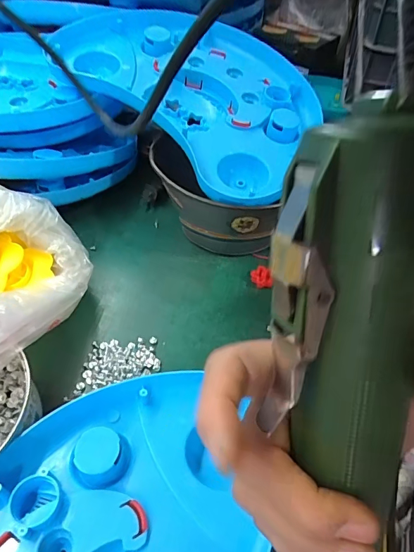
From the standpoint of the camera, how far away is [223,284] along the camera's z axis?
44.5 cm

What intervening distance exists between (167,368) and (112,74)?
1.195 feet

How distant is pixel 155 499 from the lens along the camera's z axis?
0.814 ft

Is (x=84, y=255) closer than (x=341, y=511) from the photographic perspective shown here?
No

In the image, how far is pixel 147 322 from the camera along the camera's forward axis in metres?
0.40

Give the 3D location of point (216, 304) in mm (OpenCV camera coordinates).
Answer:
(10, 32, 425)

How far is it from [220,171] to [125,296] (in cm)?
17.0

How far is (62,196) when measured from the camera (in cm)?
49.3

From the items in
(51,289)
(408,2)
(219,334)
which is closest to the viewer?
(51,289)

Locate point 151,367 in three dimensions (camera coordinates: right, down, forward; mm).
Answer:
(-51, 85, 359)

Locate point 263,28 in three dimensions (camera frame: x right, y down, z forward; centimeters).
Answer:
(10.1, -44.2, 74.8)

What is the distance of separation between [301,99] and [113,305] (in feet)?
1.06

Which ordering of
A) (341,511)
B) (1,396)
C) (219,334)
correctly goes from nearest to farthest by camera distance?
(341,511)
(1,396)
(219,334)

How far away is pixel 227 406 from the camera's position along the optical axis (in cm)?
13.4

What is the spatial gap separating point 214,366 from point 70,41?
0.48 meters

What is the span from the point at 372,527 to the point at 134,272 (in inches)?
13.98

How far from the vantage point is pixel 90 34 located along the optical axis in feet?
1.61

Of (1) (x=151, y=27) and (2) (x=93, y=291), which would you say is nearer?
(2) (x=93, y=291)

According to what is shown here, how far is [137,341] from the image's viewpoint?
37.9 centimetres

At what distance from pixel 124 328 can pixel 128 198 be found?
213mm

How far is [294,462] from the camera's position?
14.7cm

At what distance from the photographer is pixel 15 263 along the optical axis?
15.11 inches

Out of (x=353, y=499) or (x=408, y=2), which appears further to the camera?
(x=408, y=2)
